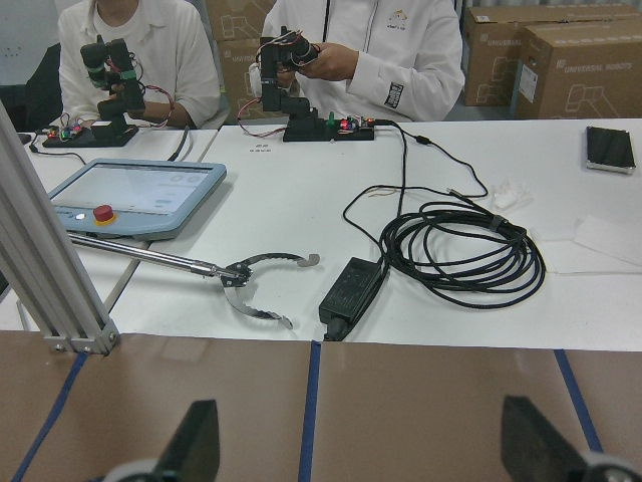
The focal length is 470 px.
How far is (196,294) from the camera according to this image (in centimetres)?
65.3

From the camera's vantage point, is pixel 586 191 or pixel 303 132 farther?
pixel 303 132

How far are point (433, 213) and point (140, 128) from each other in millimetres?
739

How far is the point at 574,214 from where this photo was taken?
74.0 cm

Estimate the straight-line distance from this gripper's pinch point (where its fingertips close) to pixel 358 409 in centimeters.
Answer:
27.5

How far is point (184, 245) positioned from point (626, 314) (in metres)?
0.627

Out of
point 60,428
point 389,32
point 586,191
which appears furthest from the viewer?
point 389,32

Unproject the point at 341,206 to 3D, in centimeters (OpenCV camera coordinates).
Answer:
(3.2, -6.0, 80.2)

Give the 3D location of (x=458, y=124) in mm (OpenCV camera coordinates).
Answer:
(296, -255, 1017)

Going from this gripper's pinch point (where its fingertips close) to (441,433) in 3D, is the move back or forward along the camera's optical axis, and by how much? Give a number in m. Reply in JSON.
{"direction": "forward", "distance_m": 0.235}

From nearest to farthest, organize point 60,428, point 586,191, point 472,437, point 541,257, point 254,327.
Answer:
1. point 472,437
2. point 60,428
3. point 254,327
4. point 541,257
5. point 586,191

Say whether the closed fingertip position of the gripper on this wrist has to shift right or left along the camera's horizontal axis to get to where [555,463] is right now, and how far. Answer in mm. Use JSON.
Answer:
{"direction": "right", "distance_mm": 44}

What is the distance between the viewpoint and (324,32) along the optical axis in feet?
4.000

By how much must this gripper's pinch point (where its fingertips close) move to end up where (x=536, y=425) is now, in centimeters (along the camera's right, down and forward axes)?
(4.5, -0.8, -3.6)

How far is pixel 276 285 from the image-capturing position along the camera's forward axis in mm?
658

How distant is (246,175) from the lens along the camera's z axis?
0.905 meters

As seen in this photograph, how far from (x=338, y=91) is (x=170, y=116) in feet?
1.495

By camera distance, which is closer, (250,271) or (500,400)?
(500,400)

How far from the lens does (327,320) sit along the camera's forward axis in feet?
1.917

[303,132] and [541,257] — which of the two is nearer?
[541,257]

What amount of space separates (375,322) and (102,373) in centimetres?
31.5

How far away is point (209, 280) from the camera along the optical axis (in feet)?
2.208

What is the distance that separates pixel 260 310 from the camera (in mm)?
607

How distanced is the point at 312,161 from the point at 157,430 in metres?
0.625

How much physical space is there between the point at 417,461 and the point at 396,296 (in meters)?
0.269

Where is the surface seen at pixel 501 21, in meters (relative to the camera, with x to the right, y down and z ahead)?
(0.966, -1.191, 2.527)

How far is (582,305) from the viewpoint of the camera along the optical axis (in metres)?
0.593
